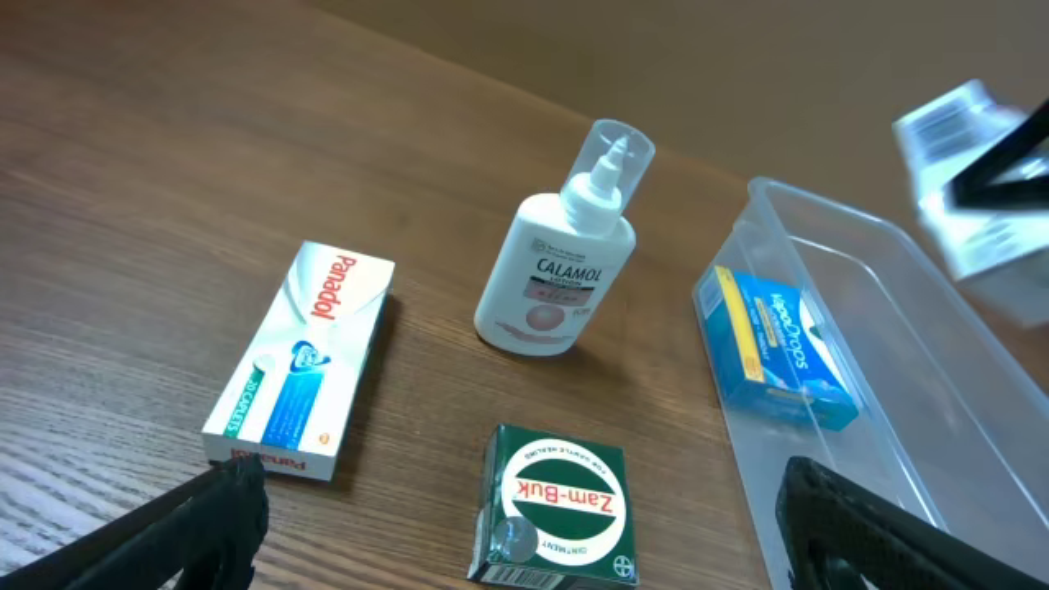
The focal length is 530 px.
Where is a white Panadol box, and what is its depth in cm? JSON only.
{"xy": [279, 418], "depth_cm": 21.3}
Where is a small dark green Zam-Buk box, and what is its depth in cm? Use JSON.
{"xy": [554, 526], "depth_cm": 21.8}
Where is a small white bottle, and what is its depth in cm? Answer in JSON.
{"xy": [569, 243], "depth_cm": 25.1}
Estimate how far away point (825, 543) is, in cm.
8.1
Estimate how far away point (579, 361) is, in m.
0.32
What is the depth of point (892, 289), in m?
0.36
